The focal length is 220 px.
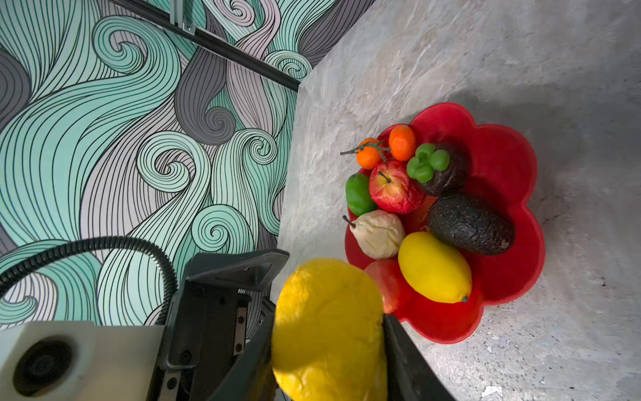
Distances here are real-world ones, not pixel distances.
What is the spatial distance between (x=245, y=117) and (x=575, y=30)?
77.5 centimetres

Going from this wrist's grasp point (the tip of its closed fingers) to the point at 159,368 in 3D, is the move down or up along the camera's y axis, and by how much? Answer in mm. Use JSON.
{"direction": "down", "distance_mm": 53}

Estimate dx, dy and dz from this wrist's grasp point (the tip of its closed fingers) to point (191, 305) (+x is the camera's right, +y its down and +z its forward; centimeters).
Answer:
(-9.9, 2.3, 6.9)

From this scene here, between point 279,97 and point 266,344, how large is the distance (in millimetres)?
883

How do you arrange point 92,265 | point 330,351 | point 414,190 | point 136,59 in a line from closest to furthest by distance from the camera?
1. point 330,351
2. point 414,190
3. point 92,265
4. point 136,59

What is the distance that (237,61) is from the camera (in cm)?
75.6

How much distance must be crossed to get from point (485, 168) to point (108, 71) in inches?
34.20

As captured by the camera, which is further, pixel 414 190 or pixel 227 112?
pixel 227 112

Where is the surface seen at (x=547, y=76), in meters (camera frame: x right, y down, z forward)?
(0.221, -0.115, 0.228)

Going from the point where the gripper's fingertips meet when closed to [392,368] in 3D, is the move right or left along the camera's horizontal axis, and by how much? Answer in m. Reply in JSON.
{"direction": "right", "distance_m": 0.023}

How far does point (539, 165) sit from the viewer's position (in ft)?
0.727

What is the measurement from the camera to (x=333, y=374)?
0.232ft

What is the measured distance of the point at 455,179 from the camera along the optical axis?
0.252m

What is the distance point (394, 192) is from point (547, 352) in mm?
192

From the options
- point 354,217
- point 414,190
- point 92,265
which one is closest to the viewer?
point 414,190

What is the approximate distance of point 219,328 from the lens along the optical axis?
0.179m

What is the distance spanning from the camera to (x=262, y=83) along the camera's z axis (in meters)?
0.813

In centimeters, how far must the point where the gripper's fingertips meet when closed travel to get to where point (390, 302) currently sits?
19.1

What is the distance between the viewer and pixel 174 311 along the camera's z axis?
0.518 ft

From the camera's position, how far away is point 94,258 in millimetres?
547

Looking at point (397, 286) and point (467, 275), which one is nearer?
point (467, 275)

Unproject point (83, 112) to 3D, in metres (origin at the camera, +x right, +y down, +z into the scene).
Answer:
(-0.613, -0.197, 0.560)

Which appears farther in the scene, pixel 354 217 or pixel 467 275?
pixel 354 217

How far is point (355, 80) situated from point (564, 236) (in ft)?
1.506

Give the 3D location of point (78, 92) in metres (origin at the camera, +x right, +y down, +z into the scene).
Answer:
(-0.623, -0.242, 0.557)

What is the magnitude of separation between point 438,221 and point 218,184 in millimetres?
676

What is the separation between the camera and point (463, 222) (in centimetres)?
21.6
